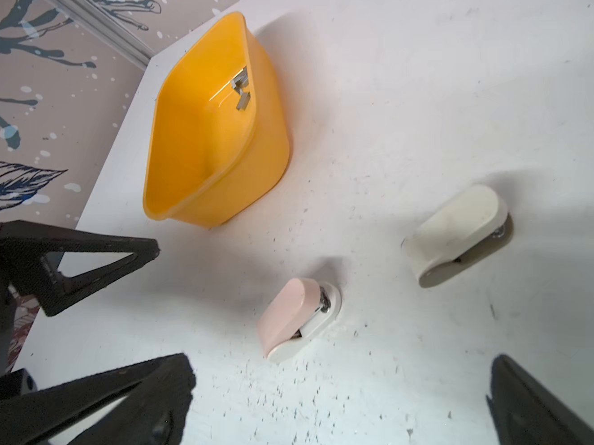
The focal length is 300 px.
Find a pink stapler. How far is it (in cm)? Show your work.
Position in the image: (304, 307)
Edges: (275, 297), (314, 336)
Size in pixels = √((314 - 275)² + (336 - 297)²) = 55 px
Real size ≈ 4.0 cm
Depth = focal length · real size / size in pixels = 300 · 4.0 / 55 = 21.8 cm
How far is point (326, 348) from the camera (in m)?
0.220
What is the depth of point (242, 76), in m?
0.427
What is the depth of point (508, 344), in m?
0.165
